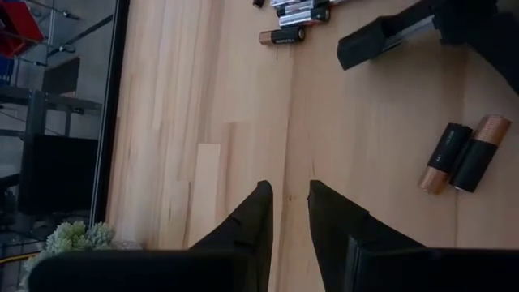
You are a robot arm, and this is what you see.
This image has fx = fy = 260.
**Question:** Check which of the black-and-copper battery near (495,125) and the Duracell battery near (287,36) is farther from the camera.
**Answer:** The Duracell battery

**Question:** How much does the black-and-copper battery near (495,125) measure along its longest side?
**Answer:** Approximately 50 mm

